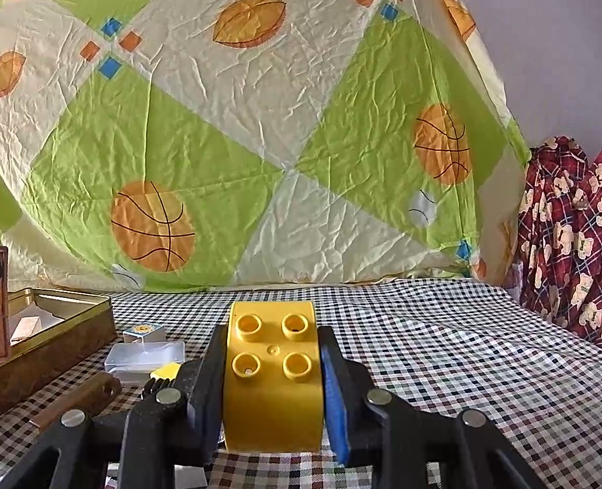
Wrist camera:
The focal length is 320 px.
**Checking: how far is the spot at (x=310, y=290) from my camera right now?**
55.0 centimeters

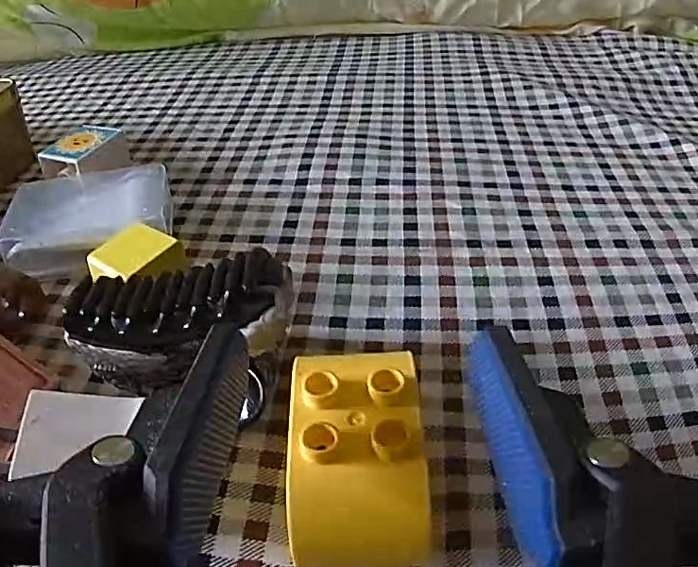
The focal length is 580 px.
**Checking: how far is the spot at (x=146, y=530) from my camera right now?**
7.2 centimeters

